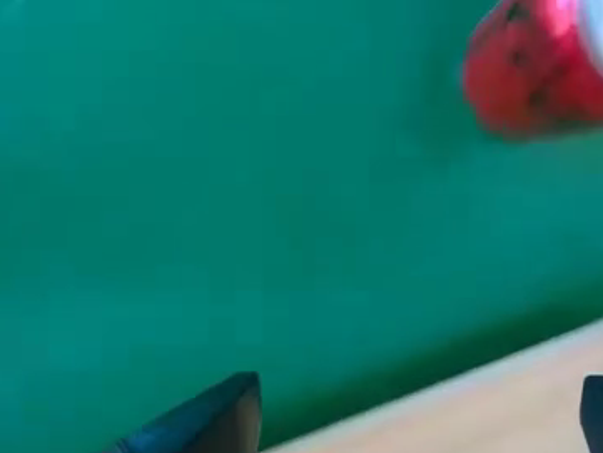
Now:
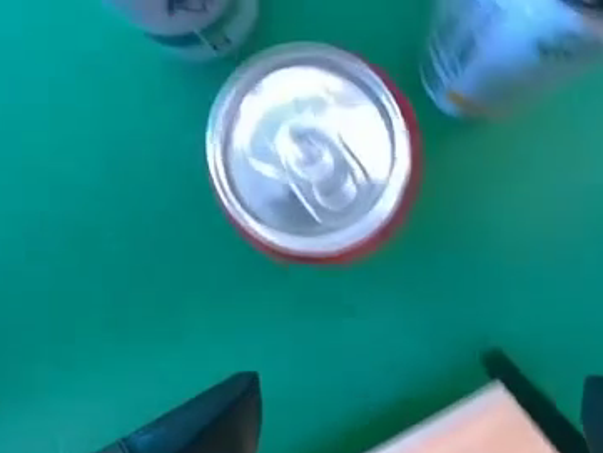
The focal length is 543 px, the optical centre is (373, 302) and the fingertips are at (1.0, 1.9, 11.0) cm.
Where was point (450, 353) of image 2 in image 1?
[586, 275]
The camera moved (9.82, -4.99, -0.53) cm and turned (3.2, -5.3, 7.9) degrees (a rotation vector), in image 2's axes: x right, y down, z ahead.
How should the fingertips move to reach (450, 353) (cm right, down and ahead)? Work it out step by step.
Same point in image 1: (586, 275)
Lens distortion: small
Without the rotation = (586, 275) rotated by (-3.2, 5.3, -7.9) degrees = (642, 271)
Shift in x = 642 - 450 = 192 px
Pixels from centre = 642 - 373 = 269 px
Depth = (focal length * move right - pixels from centre * move ahead) / shift = (543 * 9.82 - 269 * (-0.53)) / 192 = (5332.26 - (-142.57)) / 192 = 5474.83 / 192 = 28.5 cm
Right of the camera = (x - centre x) * depth / focal length = (450 - 373) * 28.5 / 543 = 4.0 cm
Down from the camera = (y - centre y) * depth / focal length = (353 - 302) * 28.5 / 543 = 2.7 cm
From the fingertips = (right, down, depth) - fingertips = (4.0, 2.7, 28.5) - (1.0, 1.9, 11.0) = (3.0, 0.8, 17.5) cm
Between the fingers? no
